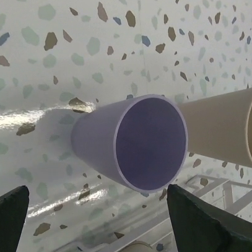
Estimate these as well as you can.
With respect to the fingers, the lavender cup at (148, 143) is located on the right.
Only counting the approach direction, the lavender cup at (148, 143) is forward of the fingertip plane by 81 millimeters.
